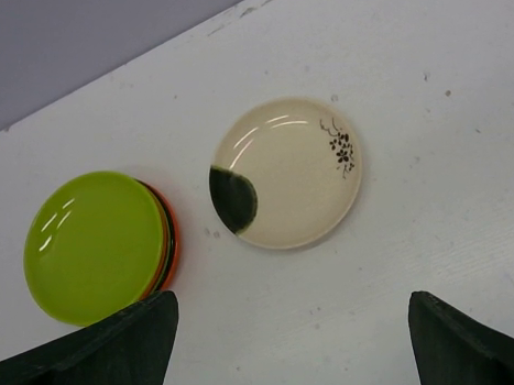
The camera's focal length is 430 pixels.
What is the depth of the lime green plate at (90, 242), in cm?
42.2
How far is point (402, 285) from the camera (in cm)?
37.9
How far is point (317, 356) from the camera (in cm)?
38.6
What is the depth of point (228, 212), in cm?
41.9
